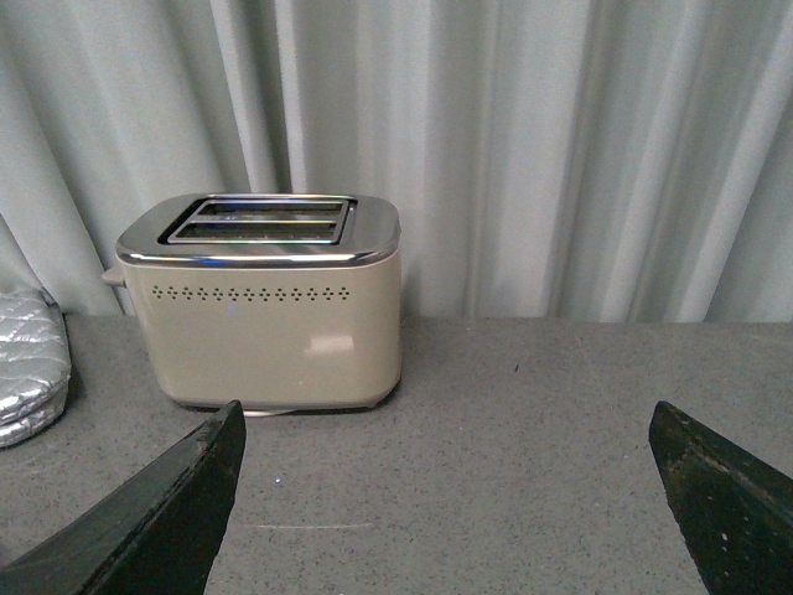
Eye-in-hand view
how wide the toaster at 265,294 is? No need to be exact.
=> 24 centimetres
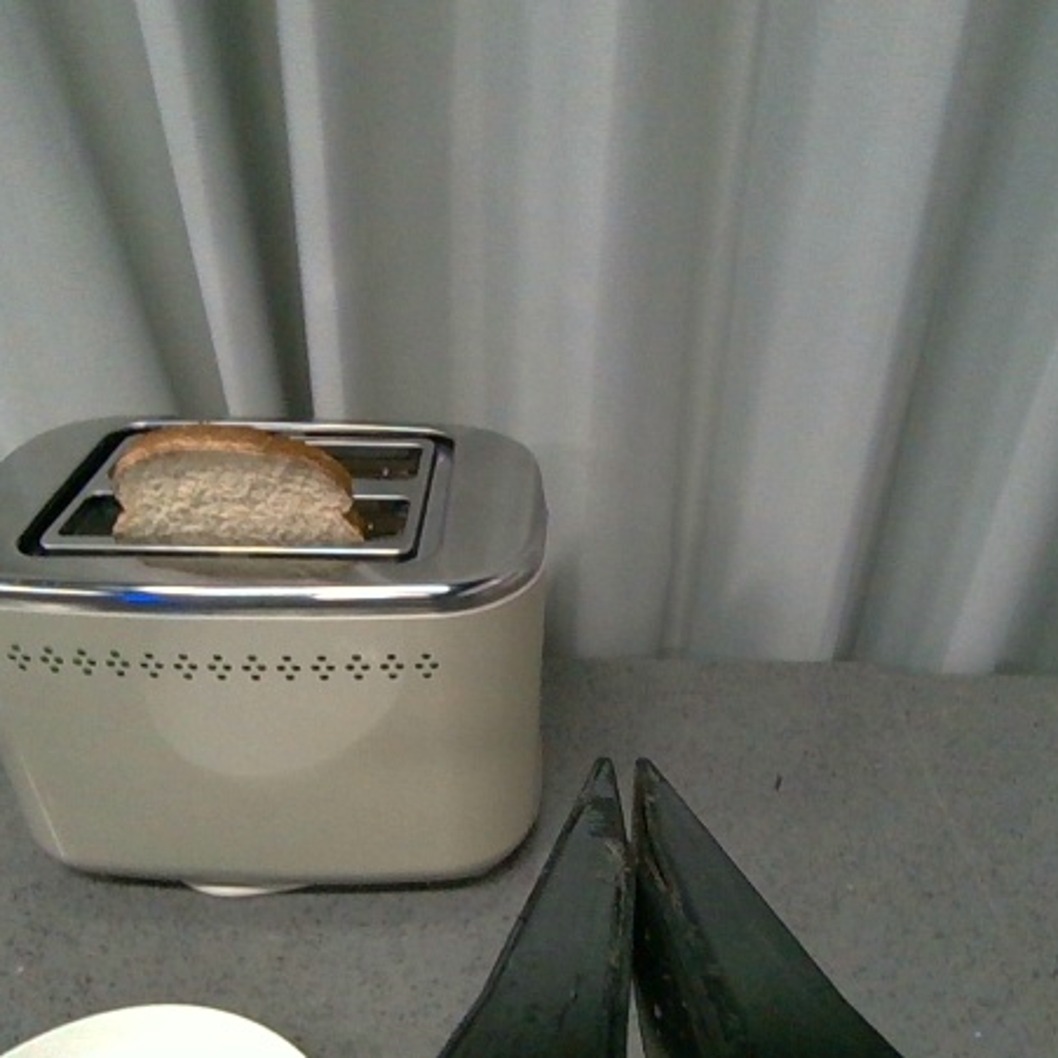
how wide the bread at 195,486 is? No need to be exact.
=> 5 centimetres
